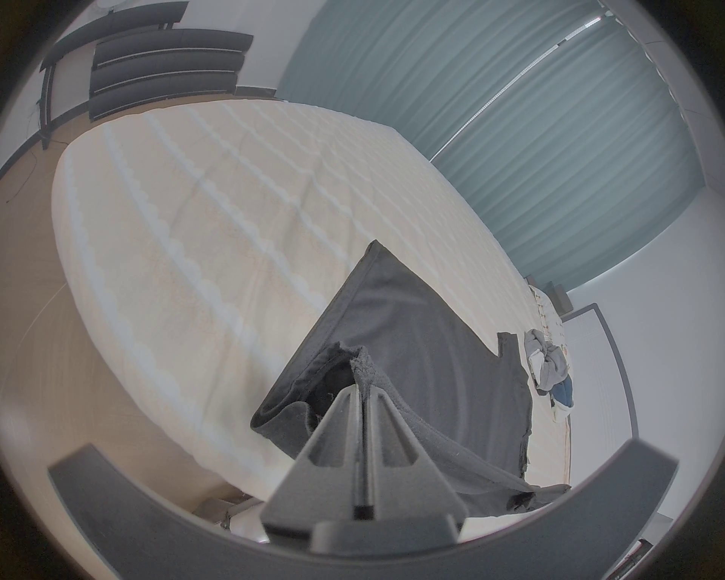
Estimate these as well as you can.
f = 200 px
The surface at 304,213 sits 24.8 cm from the camera.
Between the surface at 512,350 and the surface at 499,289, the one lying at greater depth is the surface at 499,289.
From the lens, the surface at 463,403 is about 25.2 cm away.
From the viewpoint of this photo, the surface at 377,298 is 24.7 cm away.
